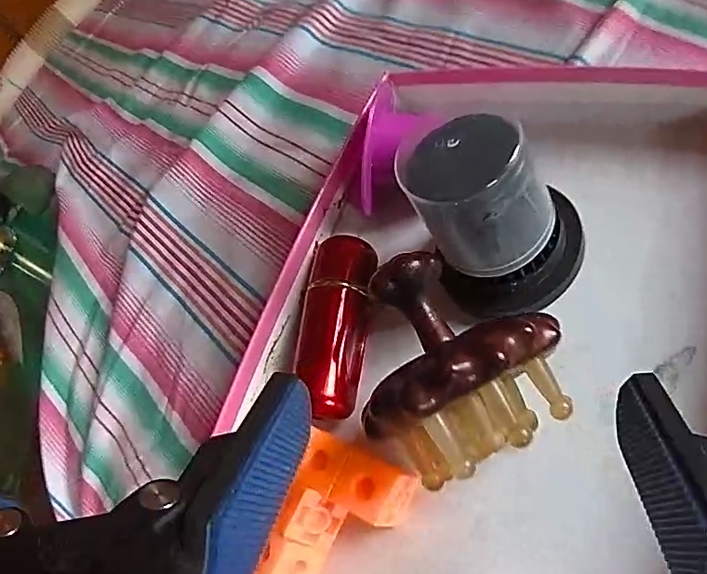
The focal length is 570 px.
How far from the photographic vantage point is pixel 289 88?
33.2 centimetres

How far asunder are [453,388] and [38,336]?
0.304 m

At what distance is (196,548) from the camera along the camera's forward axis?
0.244 feet

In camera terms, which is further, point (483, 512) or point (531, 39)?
point (531, 39)

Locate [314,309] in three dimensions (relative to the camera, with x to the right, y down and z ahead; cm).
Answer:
(-1.4, 0.8, 20.3)

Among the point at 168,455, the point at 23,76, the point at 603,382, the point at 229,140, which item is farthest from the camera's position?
the point at 23,76

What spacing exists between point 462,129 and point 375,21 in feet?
0.696

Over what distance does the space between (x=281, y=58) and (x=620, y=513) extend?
31.8 cm

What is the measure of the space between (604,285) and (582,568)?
98 millimetres

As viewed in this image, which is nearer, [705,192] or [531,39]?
[705,192]

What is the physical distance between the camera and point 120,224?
340 millimetres

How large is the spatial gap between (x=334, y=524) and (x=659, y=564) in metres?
0.104

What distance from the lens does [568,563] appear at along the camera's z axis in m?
0.153

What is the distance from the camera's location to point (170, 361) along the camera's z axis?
0.882ft

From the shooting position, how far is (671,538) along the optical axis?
0.075 meters

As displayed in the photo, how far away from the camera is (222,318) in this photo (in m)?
0.265

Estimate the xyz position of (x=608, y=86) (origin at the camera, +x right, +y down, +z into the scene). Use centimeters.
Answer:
(10.0, -8.0, 20.0)

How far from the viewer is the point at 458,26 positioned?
30.1cm

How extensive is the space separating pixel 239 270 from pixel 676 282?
0.194 meters

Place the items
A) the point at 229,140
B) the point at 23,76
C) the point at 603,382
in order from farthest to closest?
the point at 23,76 > the point at 229,140 > the point at 603,382

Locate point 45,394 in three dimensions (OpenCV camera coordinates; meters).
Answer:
(-0.184, 0.066, 0.297)

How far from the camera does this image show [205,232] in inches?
11.79

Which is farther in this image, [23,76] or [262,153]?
[23,76]
